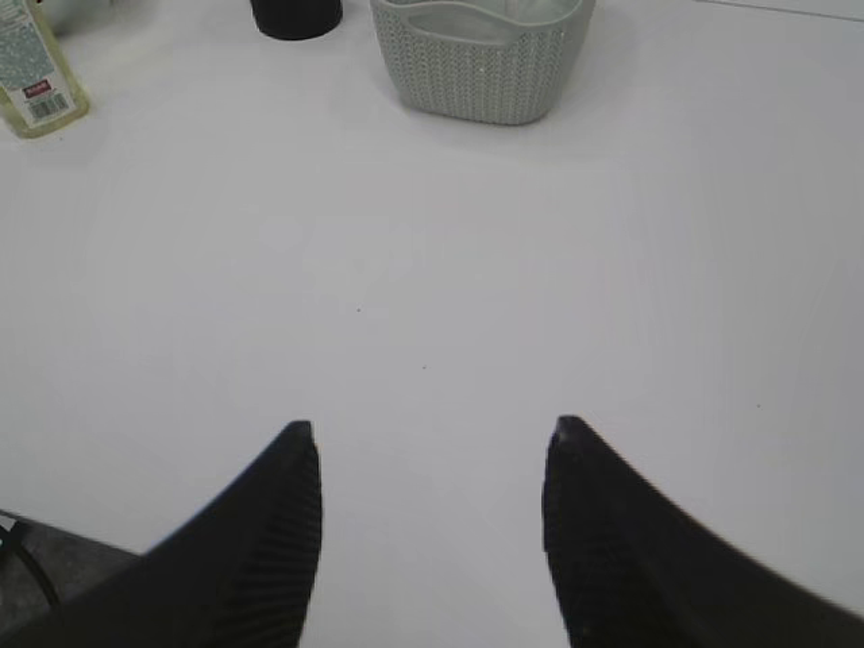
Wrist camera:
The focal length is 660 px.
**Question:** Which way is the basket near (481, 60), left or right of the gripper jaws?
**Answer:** right

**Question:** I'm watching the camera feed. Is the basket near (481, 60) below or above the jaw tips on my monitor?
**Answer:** above

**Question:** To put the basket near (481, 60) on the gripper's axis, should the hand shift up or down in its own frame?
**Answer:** up

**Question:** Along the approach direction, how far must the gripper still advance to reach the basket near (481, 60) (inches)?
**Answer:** 14.9

